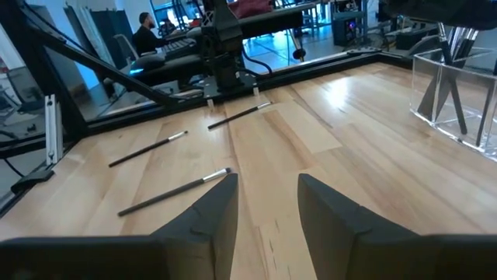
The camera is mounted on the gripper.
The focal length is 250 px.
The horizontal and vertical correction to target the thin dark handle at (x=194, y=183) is 0.07 m to the left and 0.10 m down.
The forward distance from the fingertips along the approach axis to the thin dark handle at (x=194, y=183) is 0.18 m.
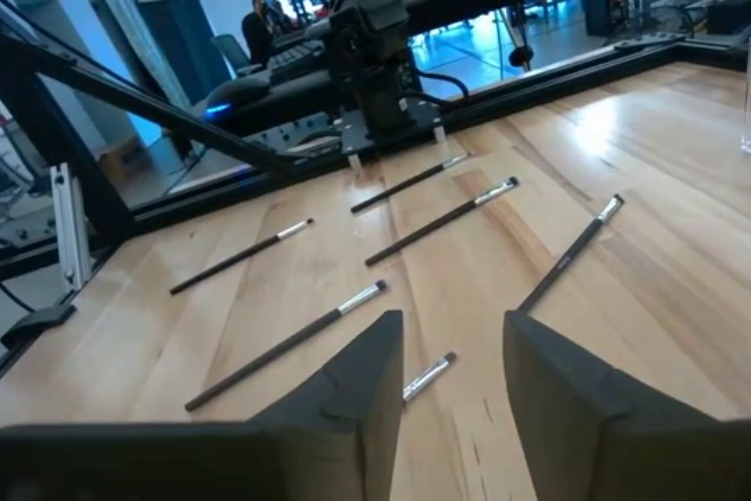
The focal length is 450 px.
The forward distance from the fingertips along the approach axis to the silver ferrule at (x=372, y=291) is 0.18 m.
